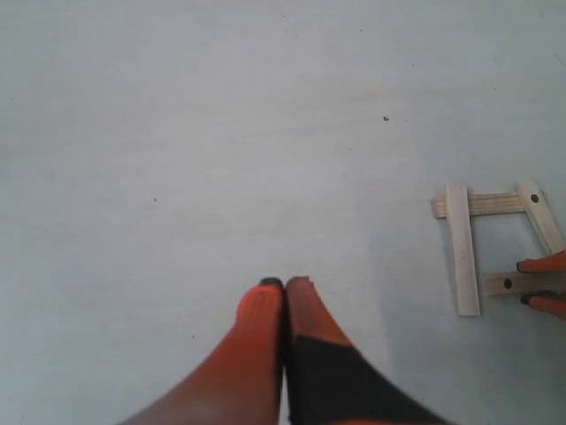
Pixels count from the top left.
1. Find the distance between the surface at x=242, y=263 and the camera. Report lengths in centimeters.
34.5
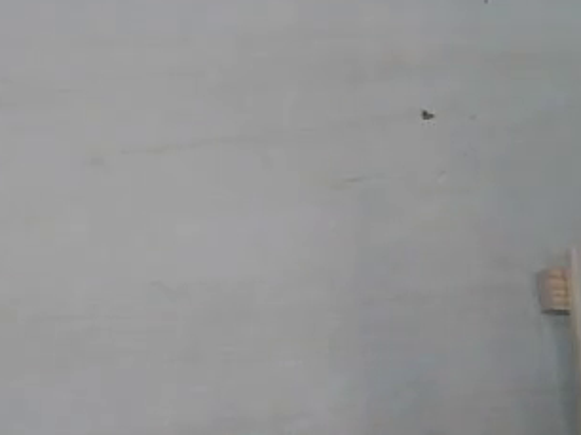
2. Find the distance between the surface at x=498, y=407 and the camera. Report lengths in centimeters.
37.9
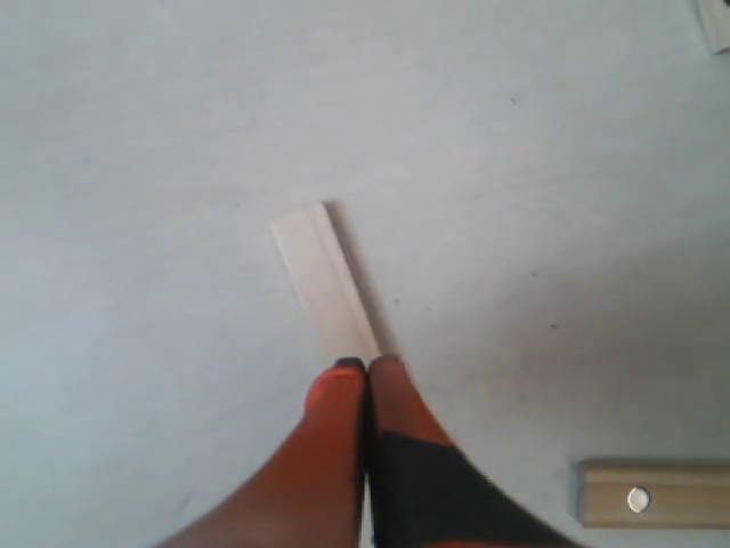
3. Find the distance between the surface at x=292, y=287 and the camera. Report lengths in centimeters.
18.2
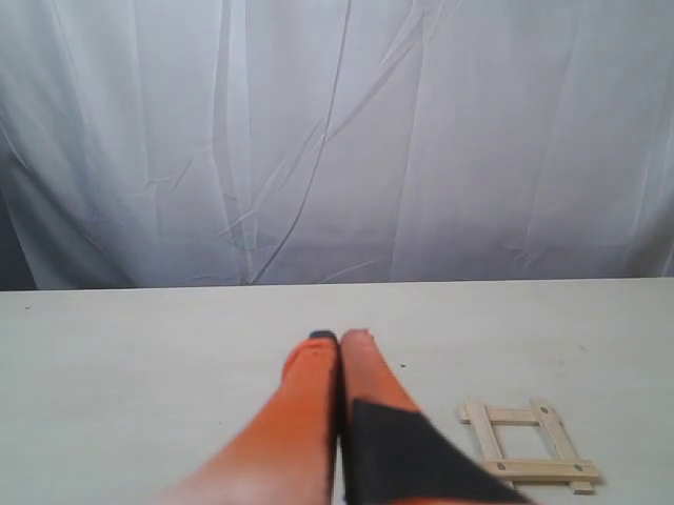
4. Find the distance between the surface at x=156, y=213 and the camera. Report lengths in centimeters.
82.1
